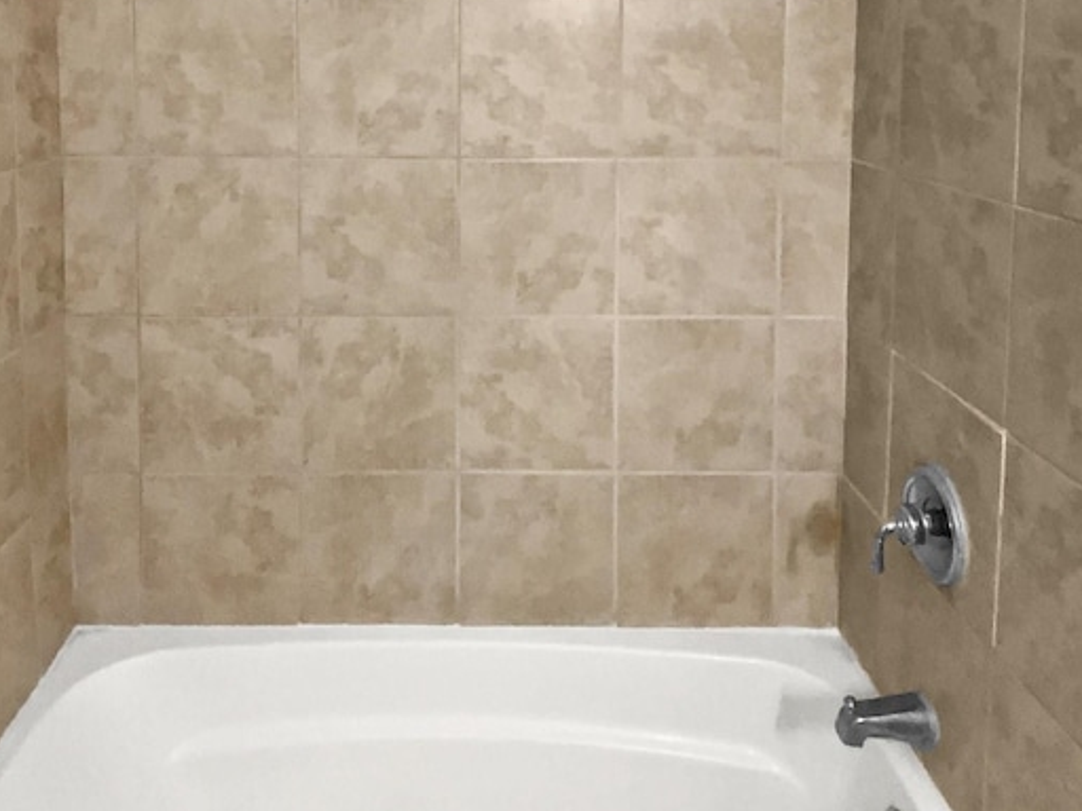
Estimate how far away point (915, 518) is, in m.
1.574
